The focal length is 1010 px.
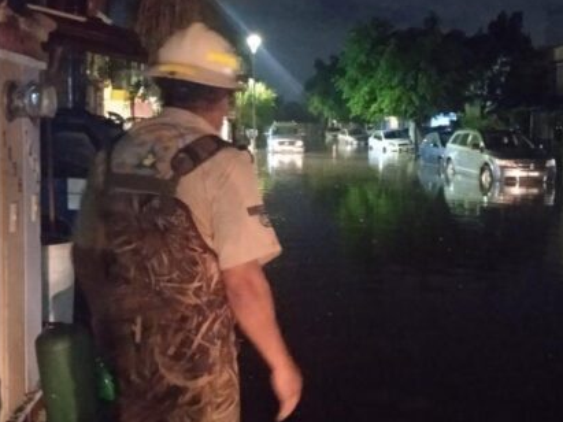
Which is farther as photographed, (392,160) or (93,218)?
(392,160)

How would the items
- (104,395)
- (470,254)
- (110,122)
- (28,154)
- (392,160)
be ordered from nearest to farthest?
(104,395) → (28,154) → (110,122) → (470,254) → (392,160)

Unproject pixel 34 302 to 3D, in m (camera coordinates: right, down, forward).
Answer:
(-1.33, 0.49, 5.48)

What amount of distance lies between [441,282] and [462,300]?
0.99 metres

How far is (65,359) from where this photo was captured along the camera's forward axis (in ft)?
13.9

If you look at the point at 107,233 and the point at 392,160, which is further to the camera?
the point at 392,160

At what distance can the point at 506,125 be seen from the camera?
153 ft

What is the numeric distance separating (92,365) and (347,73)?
5994 cm

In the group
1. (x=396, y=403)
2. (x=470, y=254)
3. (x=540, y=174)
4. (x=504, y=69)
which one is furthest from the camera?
(x=504, y=69)

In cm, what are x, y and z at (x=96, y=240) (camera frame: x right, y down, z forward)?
(-60, 10, 331)

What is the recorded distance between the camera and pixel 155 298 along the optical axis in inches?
126

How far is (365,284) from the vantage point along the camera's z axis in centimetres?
1082

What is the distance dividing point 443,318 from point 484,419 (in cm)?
306

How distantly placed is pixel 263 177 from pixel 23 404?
2470cm

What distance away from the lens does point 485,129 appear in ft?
93.6

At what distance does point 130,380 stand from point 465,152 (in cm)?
2579

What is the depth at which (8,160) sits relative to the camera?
4.90m

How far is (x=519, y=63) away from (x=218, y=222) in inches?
2044

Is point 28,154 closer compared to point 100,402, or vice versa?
point 100,402

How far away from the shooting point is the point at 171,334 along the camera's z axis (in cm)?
321

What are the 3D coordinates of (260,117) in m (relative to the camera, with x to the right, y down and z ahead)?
(-1.55, -7.08, 76.37)

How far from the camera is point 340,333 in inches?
332

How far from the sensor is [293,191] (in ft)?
78.9
